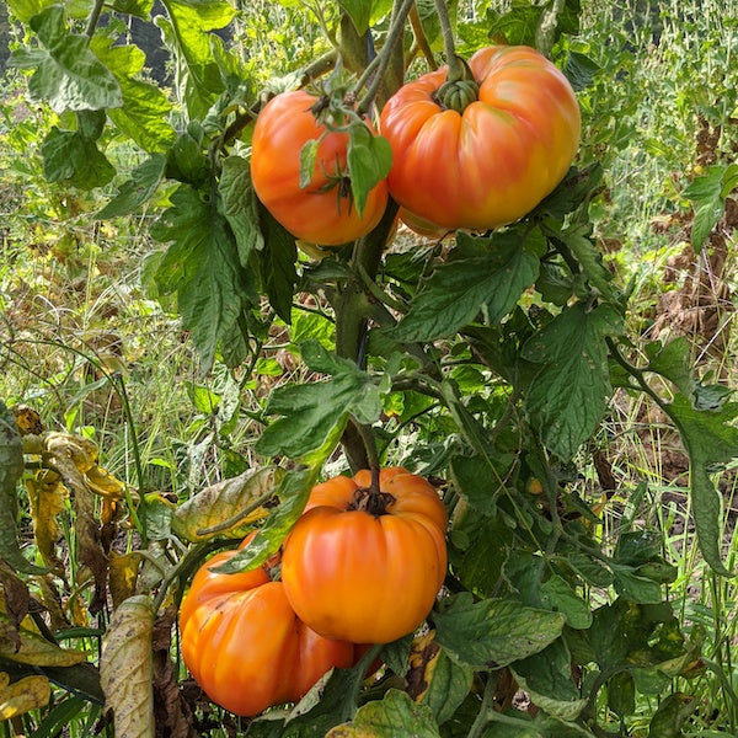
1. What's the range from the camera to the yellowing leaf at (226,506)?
Estimated at 86.6 cm.
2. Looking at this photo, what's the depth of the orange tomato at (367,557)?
Somewhere near 76.1 cm.
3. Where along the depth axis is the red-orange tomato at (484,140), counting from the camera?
I'd estimate 70.9 cm.
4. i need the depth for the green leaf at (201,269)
Somewhere near 77.4 cm.
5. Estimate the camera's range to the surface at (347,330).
Maybe 81.9 cm.
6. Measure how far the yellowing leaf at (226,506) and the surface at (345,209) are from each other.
Roughly 23.9 cm.
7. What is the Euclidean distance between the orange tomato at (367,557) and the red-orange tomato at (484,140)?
Somewhere around 23.1 cm.
